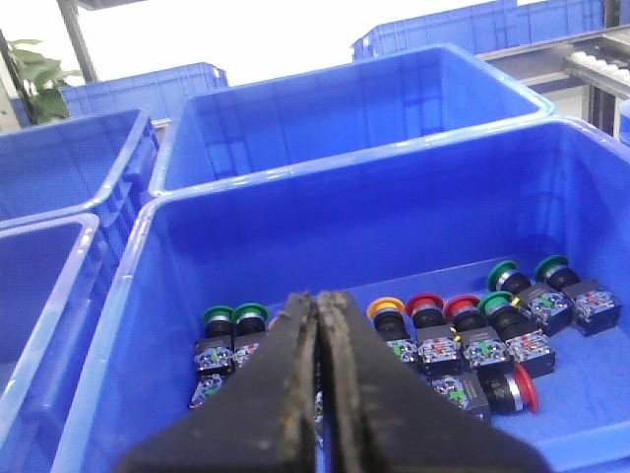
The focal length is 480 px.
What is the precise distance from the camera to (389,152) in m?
0.475

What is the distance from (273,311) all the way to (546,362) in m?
0.273

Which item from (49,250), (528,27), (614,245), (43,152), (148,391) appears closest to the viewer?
(148,391)

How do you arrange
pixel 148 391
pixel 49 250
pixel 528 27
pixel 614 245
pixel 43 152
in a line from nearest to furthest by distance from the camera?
pixel 148 391, pixel 614 245, pixel 49 250, pixel 43 152, pixel 528 27

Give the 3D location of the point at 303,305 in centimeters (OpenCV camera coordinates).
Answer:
(-0.3, 2.2, 11.8)

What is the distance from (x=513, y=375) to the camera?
0.400 m

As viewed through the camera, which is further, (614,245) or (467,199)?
(467,199)

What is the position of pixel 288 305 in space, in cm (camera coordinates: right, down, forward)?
(-0.7, 2.3, 11.9)

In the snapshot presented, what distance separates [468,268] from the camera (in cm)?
54.9

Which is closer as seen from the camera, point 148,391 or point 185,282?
point 148,391

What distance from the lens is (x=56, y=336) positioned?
1.126ft

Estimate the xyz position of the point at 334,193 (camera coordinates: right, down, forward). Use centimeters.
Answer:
(1.9, -2.1, 48.7)

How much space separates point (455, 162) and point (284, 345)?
0.421m

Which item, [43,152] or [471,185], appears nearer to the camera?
[471,185]

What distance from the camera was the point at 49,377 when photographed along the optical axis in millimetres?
323

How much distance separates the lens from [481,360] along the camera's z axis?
0.419 metres

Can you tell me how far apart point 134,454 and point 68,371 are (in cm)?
32.4

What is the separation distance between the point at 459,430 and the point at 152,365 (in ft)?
1.138

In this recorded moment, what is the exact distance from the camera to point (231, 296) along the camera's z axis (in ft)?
1.749

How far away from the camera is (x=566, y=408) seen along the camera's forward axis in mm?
398

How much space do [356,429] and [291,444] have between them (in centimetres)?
1.3

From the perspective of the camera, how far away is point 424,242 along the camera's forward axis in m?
0.533

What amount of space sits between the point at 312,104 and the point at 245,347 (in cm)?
42.7
